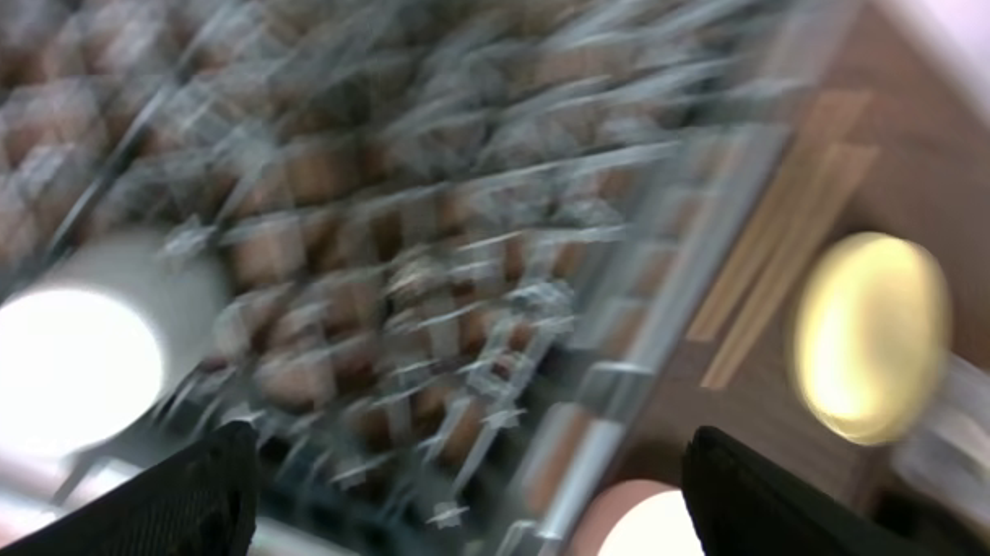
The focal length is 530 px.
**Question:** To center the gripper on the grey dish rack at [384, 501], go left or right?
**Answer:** left

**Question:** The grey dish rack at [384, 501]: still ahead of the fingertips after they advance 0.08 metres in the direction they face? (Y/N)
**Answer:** Y

